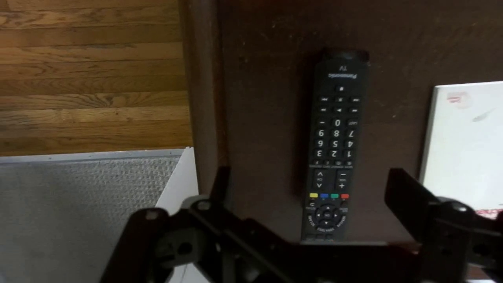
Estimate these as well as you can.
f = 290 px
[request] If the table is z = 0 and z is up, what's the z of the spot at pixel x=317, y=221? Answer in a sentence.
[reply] Relative to the table, the height of the spot at pixel x=317, y=221 is 0.052 meters.
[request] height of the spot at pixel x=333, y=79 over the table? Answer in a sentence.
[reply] Measured up from the table, the spot at pixel x=333, y=79 is at 0.040 meters.
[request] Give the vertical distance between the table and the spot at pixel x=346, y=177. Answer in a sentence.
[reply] Relative to the table, the height of the spot at pixel x=346, y=177 is 0.046 meters.
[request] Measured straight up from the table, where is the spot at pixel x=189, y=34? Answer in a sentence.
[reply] The spot at pixel x=189, y=34 is 0.021 meters above the table.
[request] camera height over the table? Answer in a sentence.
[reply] The lens's height over the table is 0.304 meters.
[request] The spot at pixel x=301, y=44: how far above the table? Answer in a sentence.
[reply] Measured up from the table, the spot at pixel x=301, y=44 is at 0.000 meters.
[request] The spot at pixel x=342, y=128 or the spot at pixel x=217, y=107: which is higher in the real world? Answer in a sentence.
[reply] Of the spot at pixel x=342, y=128 and the spot at pixel x=217, y=107, the spot at pixel x=342, y=128 is higher.
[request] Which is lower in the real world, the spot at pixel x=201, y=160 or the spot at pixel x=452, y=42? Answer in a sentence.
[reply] Of the spot at pixel x=201, y=160 and the spot at pixel x=452, y=42, the spot at pixel x=452, y=42 is lower.
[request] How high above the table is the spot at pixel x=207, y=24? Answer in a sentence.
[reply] Relative to the table, the height of the spot at pixel x=207, y=24 is 0.017 meters.
